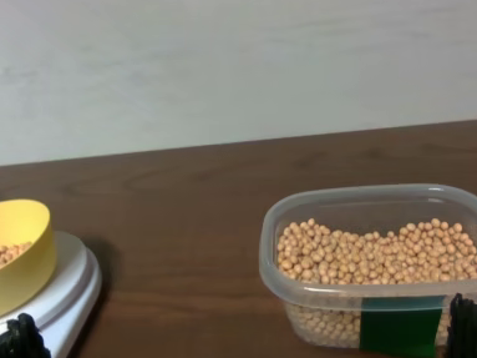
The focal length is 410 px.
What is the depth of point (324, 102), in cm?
58.0
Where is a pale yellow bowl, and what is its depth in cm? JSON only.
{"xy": [10, 222], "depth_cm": 36.4}
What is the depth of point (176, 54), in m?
0.56
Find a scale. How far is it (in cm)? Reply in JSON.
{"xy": [60, 307], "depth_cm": 31.7}
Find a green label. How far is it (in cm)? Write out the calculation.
Pixel: (397, 332)
Opposite edges: (361, 328), (437, 328)
Apparent span = 437 - 361 = 76 px
Real span ≈ 4.5 cm
Distance from the camera = focal length × real span / apparent span = 410 × 4.5 / 76 = 24.3 cm
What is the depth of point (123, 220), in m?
0.48
